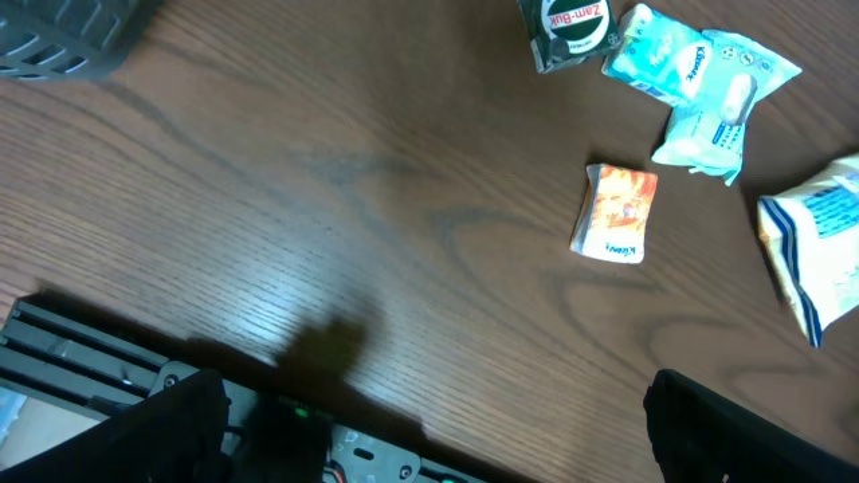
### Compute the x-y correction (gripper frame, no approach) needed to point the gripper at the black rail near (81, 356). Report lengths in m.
To line the gripper up with the black rail near (81, 356) in its own frame, it should move 0.244 metres to the left and 0.131 metres down.

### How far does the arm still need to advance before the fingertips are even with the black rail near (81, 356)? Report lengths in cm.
Roughly 16.3 centimetres ahead of the tips.

